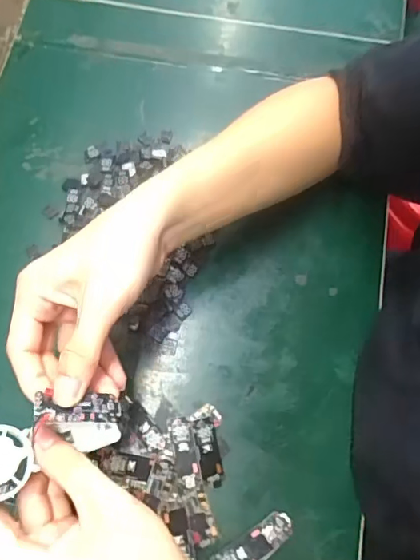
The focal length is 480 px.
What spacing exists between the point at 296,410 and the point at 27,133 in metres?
0.355

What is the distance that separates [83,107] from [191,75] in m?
0.114

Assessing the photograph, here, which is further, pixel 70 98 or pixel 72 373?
pixel 70 98

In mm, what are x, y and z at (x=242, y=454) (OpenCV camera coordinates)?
(24, 137, 378)

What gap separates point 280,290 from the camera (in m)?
0.421

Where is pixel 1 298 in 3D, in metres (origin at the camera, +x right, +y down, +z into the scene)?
(-0.182, 0.016, 0.396)

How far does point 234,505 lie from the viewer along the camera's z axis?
365 mm

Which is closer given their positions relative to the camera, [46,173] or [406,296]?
[406,296]

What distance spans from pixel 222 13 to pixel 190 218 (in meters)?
0.311

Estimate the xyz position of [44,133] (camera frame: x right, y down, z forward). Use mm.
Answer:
(-162, -144, 449)

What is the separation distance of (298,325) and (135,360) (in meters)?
0.140

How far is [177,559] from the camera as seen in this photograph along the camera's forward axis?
0.247 m

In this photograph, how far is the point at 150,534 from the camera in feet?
0.817

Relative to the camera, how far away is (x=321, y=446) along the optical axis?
381 mm

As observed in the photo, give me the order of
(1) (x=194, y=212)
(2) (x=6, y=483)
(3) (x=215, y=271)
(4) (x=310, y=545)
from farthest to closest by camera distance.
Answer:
1. (3) (x=215, y=271)
2. (4) (x=310, y=545)
3. (1) (x=194, y=212)
4. (2) (x=6, y=483)

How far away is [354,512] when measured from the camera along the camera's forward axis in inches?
14.56

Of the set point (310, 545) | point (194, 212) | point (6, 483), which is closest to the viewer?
point (6, 483)

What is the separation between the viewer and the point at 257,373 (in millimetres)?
398

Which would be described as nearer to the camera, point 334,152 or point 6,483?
point 6,483

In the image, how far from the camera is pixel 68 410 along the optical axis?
0.264 m

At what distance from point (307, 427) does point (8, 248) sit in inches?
11.56

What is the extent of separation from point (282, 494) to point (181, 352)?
0.433 ft

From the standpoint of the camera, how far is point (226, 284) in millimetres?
418
